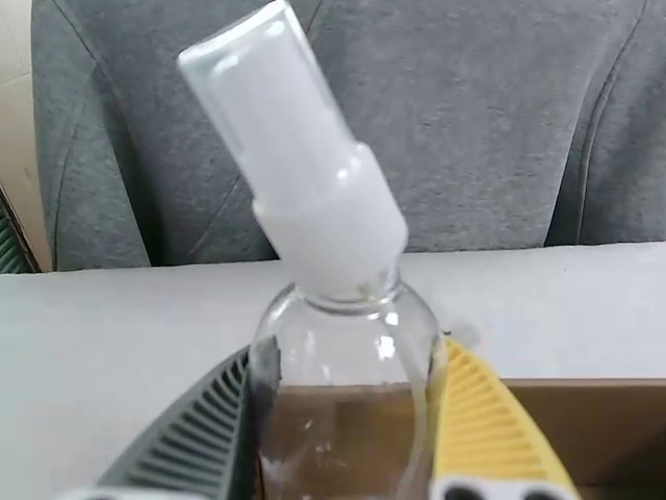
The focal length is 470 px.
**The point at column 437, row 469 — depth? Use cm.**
8.0

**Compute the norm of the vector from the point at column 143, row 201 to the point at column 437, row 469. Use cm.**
31.2

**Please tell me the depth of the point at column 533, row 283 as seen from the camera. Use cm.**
31.5

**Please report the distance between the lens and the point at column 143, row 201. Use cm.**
34.0

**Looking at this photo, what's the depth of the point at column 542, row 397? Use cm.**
15.9

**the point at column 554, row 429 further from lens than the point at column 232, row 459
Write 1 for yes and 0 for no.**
1

